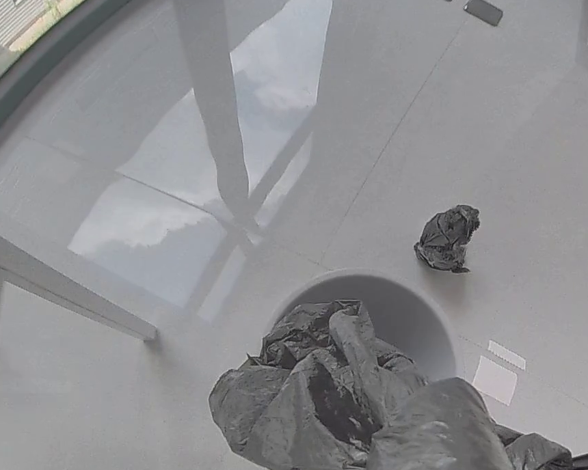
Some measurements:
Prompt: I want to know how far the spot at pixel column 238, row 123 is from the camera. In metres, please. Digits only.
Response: 0.789

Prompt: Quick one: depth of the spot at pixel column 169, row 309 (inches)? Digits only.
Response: 24.1

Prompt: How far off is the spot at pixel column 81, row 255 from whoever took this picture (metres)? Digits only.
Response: 0.657

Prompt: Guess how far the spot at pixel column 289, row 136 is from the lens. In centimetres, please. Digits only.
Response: 77.7

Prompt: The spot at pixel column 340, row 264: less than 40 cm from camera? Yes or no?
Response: No

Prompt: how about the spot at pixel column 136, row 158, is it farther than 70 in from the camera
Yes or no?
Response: No

